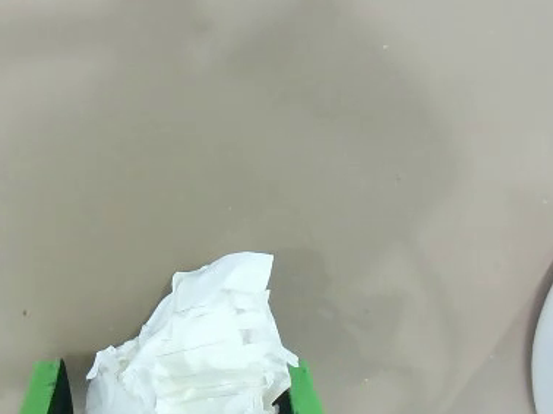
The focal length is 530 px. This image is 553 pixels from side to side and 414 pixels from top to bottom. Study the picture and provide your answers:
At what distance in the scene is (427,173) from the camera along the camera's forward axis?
14.1 centimetres

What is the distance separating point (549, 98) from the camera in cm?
14.1

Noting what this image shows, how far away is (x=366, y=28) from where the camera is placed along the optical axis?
0.409 ft

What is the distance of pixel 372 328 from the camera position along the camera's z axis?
156mm

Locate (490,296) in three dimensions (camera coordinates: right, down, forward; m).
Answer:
(0.070, 0.027, 0.161)

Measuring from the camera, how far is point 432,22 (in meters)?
0.13

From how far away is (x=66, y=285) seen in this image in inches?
5.18

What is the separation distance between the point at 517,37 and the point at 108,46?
0.11m

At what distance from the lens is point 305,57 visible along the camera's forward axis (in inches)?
4.89

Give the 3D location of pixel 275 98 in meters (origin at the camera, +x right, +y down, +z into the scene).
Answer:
(0.000, -0.026, 0.126)

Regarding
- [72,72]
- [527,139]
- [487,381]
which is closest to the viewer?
[72,72]

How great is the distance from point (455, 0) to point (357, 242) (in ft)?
0.23

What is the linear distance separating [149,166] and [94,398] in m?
0.06

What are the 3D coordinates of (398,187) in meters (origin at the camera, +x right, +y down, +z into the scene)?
(0.033, -0.005, 0.141)

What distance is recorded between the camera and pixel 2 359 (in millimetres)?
135

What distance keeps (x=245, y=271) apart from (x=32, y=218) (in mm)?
56

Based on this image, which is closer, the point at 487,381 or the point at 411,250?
the point at 411,250

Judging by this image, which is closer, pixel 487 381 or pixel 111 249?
pixel 111 249

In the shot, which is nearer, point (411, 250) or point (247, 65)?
point (247, 65)

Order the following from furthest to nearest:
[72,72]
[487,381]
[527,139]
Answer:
[487,381]
[527,139]
[72,72]

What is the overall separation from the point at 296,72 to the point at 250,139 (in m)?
0.02

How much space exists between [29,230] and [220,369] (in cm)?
5.9

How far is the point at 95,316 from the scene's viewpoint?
13.7cm
